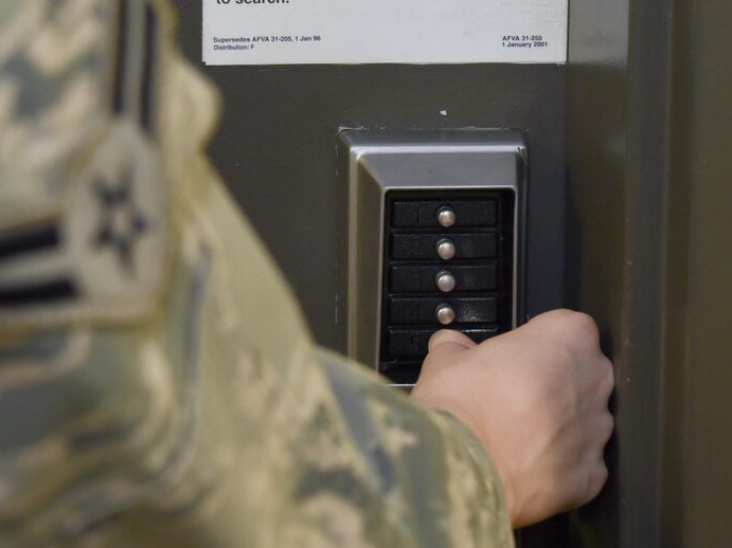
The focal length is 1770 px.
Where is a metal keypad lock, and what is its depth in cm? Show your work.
Pixel: (430, 240)
Endpoints: (398, 383), (459, 130)
Size in pixels = √((459 − 398)² + (383 − 130)²) = 260 px
True size ≈ 11.9 cm
Distance = focal length × true size / size in pixels = 1770 × 11.9 / 260 = 81.0 cm
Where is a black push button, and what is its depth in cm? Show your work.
Pixel: (432, 243)
Endpoints: (390, 245), (496, 245)
Size in pixels = 496 − 390 = 106 px
True size ≈ 4.9 cm
Distance = focal length × true size / size in pixels = 1770 × 4.9 / 106 = 81.8 cm
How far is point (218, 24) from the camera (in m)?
0.809
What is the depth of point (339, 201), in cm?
81.9
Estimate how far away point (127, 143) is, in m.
0.509
